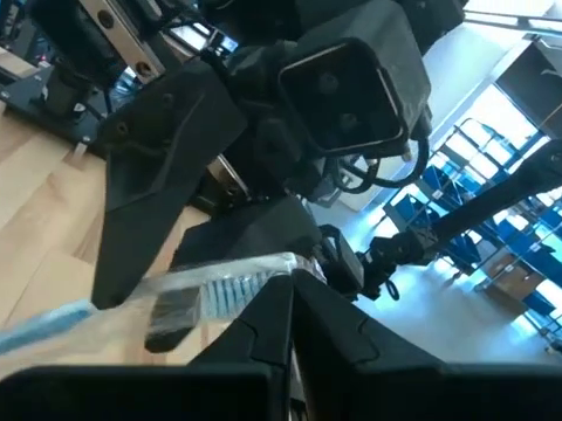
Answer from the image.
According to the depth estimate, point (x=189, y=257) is 15 centimetres from the camera.
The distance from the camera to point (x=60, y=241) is 36 centimetres.
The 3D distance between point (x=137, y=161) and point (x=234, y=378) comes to 12 centimetres.
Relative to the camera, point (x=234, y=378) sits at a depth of 3 centimetres.
